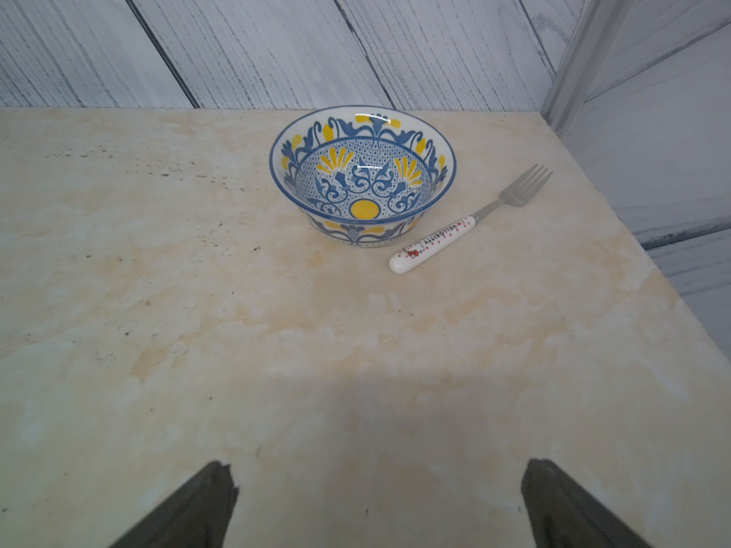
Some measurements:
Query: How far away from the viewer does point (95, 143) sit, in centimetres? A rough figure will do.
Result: 29 centimetres
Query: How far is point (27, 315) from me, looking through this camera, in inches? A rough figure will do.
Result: 7 inches
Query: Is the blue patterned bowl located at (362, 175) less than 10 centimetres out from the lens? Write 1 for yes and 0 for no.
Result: 0
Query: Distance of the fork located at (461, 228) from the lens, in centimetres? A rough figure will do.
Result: 22 centimetres
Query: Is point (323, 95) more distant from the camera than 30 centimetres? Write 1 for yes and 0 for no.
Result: 1
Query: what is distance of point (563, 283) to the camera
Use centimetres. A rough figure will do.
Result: 21 centimetres
